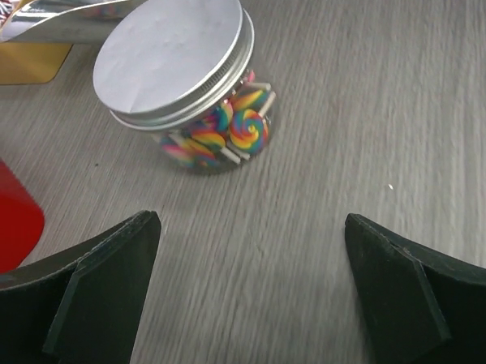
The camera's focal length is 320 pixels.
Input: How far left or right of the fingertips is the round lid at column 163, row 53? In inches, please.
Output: left 1.6 in
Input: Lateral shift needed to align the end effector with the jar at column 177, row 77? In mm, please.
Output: left 32 mm
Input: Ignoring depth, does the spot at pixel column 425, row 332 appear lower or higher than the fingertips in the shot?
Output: lower
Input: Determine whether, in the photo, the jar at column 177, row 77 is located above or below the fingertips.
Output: above
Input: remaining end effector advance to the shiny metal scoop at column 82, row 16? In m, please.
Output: about 0.142 m
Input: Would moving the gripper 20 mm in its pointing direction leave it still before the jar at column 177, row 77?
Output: yes
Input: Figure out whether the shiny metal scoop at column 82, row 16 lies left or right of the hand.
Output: left
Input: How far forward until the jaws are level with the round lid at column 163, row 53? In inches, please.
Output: about 2.2 in
